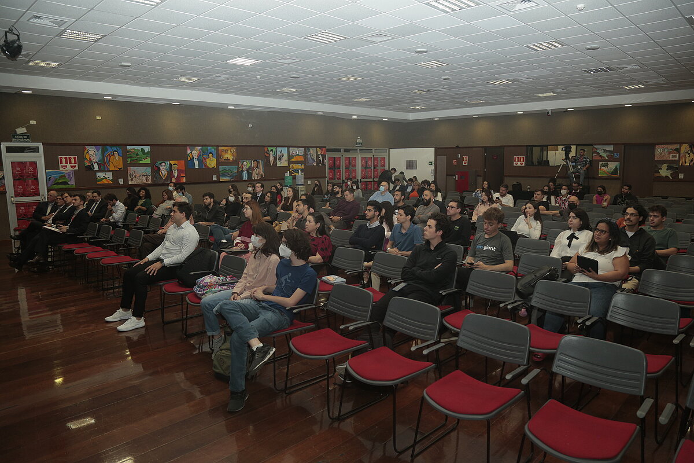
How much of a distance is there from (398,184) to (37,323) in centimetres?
1330

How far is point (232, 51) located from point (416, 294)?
5.84 metres

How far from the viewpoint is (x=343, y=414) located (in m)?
3.59

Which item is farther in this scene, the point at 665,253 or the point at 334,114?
the point at 334,114

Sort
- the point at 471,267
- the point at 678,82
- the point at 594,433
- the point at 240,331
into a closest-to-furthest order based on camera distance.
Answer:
the point at 594,433 → the point at 240,331 → the point at 471,267 → the point at 678,82

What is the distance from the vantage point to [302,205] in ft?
23.8

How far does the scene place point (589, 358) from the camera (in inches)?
115

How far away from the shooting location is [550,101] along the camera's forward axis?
15.0 meters

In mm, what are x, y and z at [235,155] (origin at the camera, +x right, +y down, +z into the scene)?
(-3873, -2632, 15352)

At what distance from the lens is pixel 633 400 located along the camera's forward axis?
374 cm

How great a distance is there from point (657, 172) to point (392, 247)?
512 inches

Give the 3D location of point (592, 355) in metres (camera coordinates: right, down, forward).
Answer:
(1.61, 0.81, 2.91)

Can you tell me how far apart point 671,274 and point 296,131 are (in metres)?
14.4

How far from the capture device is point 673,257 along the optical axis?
17.5 feet

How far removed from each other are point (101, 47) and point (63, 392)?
600 cm

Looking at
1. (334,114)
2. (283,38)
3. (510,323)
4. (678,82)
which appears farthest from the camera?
(334,114)

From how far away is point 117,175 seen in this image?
41.7ft

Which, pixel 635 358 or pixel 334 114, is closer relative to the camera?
pixel 635 358

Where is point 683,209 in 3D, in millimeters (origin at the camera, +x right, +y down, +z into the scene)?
(7909, -509, 10414)

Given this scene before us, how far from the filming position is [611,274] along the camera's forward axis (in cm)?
439

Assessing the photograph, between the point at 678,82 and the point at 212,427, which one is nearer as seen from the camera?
the point at 212,427

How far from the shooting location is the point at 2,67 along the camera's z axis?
913 cm

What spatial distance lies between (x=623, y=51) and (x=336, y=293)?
752 centimetres
